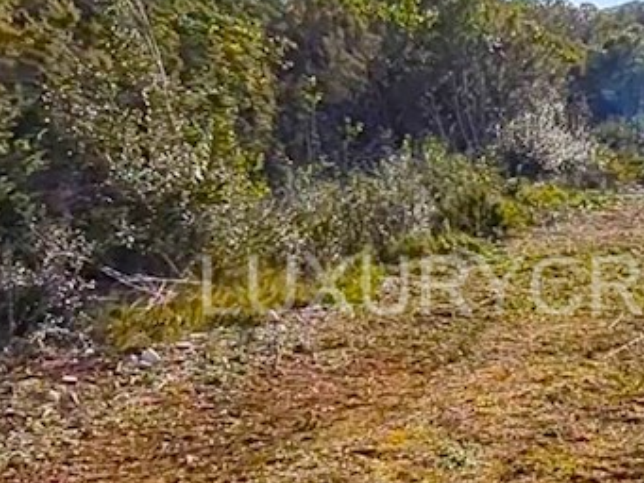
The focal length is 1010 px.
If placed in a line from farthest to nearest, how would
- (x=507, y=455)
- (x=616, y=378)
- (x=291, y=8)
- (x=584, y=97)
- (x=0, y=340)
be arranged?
(x=584, y=97) > (x=291, y=8) > (x=0, y=340) > (x=616, y=378) > (x=507, y=455)

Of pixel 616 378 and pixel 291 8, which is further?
pixel 291 8

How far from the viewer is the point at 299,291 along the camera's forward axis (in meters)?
8.72

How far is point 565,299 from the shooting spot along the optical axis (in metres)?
8.23

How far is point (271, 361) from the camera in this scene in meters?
7.06

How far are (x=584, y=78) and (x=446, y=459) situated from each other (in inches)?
637

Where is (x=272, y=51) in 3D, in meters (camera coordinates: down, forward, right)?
(-2.13, 12.20, -0.43)

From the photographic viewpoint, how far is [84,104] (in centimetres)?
812

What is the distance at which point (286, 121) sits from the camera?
12.6m

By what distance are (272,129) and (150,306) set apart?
4.38 meters

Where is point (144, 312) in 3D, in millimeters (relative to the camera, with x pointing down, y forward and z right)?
(503, 7706, -1129)

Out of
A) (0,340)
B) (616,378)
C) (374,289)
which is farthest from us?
(374,289)

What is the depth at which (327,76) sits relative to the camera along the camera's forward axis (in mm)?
13339

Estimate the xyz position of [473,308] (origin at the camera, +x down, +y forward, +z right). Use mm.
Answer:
(535, 8128, 1213)

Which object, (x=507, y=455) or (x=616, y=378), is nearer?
(x=507, y=455)

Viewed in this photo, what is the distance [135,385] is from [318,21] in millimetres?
7781

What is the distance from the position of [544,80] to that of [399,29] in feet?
9.74

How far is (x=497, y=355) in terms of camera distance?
22.1 ft

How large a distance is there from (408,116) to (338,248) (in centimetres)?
522

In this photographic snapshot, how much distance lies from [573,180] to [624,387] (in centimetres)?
937

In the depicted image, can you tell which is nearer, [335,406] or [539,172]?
[335,406]

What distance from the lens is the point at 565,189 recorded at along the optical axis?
46.6ft

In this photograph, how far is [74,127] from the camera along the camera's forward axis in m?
8.08
